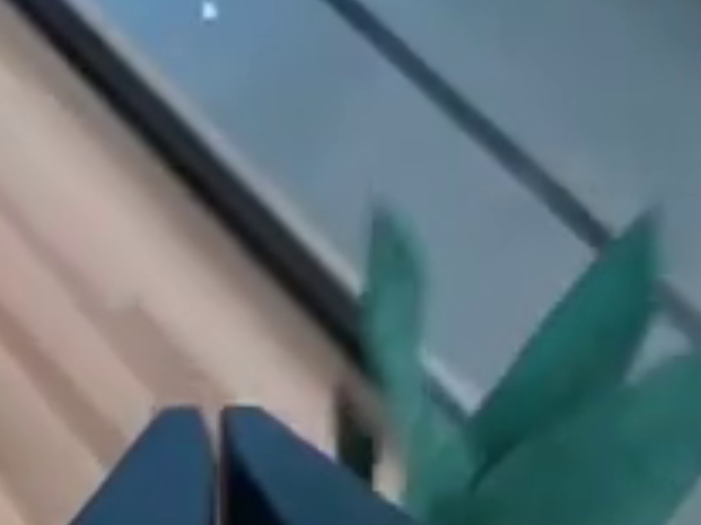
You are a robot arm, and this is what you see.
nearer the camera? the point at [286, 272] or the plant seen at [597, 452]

The plant seen at [597, 452]

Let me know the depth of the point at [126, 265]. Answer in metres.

0.54 metres

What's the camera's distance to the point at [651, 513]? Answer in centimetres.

37 centimetres

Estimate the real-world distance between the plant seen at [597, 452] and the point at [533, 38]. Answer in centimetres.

213 centimetres

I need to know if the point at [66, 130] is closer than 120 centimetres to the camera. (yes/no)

Yes

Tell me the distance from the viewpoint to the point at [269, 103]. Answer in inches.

78 inches

